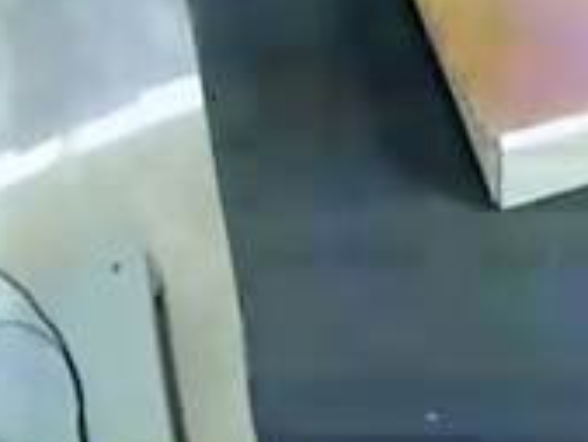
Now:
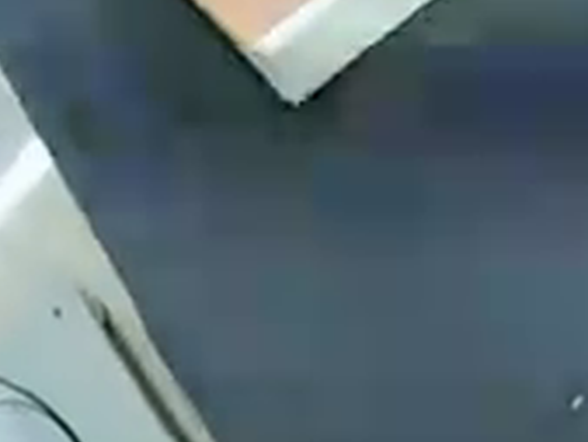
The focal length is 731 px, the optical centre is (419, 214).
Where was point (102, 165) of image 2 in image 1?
[273, 179]
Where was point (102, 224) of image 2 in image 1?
[242, 233]
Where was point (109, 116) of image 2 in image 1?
[296, 131]
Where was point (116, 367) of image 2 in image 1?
[150, 343]
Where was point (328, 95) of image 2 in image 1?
[534, 213]
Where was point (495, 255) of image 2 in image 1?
out of view
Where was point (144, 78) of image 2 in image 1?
[348, 109]
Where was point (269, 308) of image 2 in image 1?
[392, 404]
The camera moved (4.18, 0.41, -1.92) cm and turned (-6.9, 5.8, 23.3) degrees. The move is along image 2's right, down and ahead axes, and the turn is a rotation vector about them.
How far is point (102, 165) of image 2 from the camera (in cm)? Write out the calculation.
In image 1: (273, 179)
Lens distortion: too large to triangulate
Estimated depth ≈ 28.9 cm
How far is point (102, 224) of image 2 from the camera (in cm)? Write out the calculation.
In image 1: (242, 233)
Lens distortion: too large to triangulate
Estimated depth ≈ 28.1 cm
